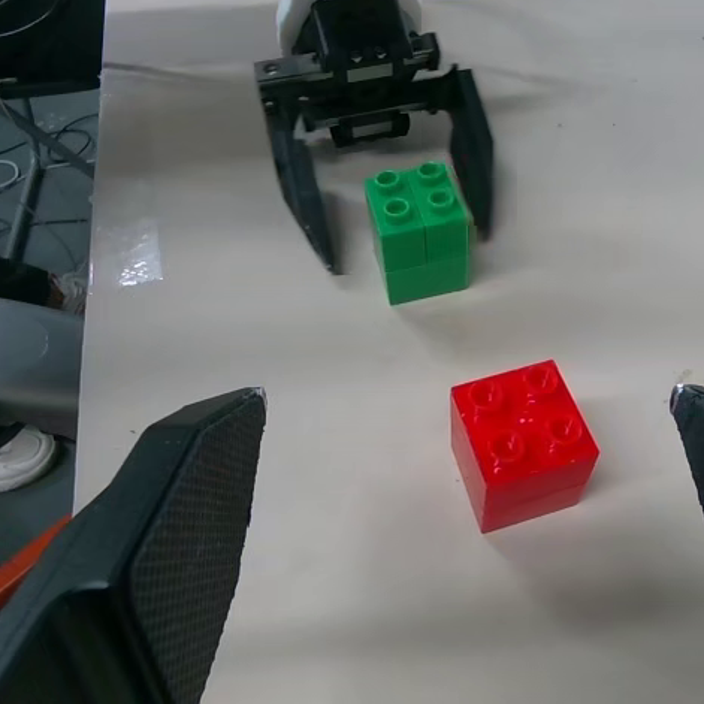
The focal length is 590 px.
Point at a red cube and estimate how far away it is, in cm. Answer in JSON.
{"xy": [523, 443], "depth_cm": 14.8}
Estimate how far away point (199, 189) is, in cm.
26.8
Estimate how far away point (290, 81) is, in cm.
23.6
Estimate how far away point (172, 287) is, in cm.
23.4
